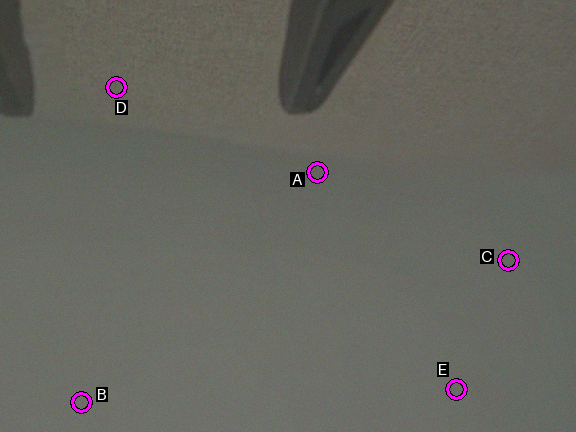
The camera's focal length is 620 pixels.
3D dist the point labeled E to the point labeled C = 163 millimeters.
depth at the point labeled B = 612 millimeters.
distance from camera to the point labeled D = 379 millimeters.
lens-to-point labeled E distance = 701 millimeters.
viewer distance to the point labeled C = 773 millimeters.
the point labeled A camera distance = 747 millimeters.
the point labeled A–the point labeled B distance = 361 millimeters.
